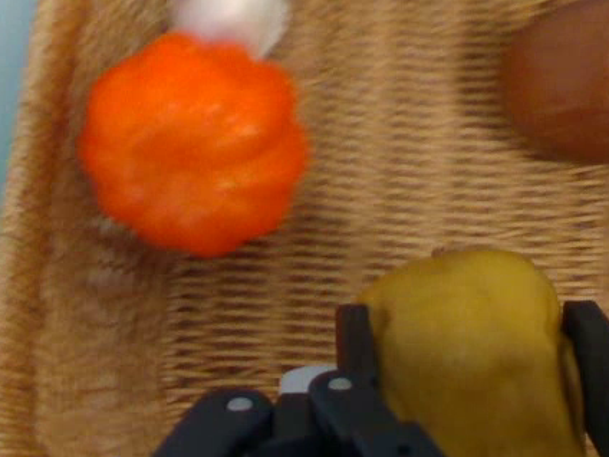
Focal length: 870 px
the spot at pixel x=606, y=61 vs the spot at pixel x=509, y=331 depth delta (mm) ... 115
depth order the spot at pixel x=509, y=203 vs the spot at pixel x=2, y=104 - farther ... spot at pixel x=2, y=104
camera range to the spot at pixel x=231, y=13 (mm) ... 336
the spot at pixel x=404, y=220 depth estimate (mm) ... 359
